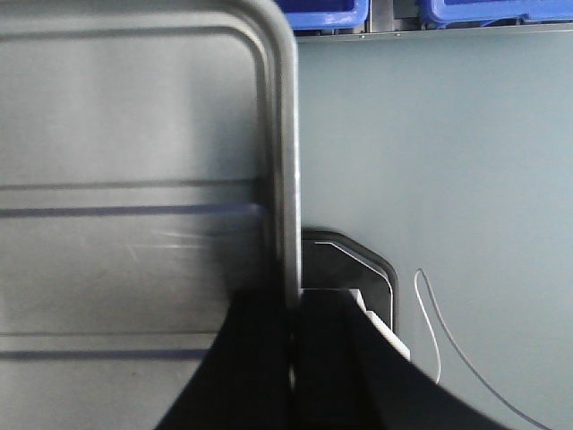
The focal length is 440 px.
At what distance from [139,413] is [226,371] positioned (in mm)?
65

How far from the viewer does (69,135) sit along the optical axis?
0.108 metres

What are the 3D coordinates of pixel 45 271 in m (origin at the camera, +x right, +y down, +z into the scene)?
(-0.064, 0.019, 0.118)

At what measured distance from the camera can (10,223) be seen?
0.114 metres

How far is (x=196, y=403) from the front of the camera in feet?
0.240

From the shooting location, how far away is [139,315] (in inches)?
4.75

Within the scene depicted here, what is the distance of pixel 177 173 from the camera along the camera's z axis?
0.110m

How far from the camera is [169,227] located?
0.114 metres

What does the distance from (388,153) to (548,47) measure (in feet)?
1.567

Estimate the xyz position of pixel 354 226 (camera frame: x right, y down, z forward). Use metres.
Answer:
(0.167, 0.062, 1.073)

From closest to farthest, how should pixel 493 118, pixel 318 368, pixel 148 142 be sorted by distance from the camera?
pixel 318 368
pixel 148 142
pixel 493 118

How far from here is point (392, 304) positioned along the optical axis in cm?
90.1

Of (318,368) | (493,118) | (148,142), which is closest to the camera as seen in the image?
(318,368)

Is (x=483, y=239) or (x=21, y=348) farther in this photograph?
(x=483, y=239)

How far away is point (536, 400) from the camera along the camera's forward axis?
116.9 centimetres

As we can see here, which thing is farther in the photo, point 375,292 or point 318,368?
point 375,292

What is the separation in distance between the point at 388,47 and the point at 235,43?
3.232 ft

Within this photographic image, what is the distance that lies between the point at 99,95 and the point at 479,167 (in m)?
0.950

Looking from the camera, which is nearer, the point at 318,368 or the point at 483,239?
the point at 318,368

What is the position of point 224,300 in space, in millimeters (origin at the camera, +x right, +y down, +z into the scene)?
(-17, 27, 119)

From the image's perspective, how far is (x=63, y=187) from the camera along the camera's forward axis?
111 mm

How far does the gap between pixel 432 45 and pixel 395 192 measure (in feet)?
1.273

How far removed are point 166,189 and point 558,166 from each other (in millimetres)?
921
